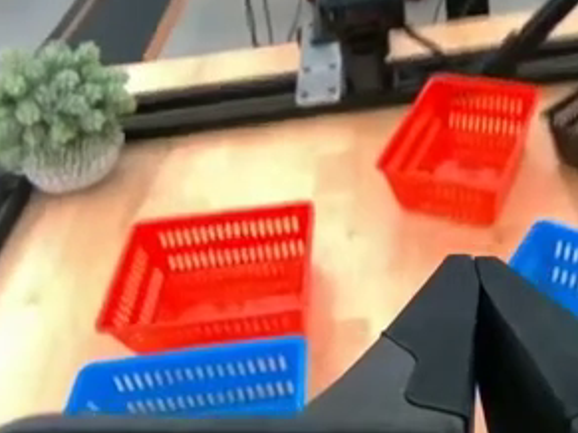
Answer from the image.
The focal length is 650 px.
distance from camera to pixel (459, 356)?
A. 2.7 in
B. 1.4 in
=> A
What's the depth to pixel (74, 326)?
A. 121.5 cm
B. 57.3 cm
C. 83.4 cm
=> B
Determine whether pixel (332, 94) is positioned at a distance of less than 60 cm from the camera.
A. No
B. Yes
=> A
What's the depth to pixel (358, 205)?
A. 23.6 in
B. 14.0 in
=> A
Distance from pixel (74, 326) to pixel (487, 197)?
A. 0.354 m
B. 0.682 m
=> A
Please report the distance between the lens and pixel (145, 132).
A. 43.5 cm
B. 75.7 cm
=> B
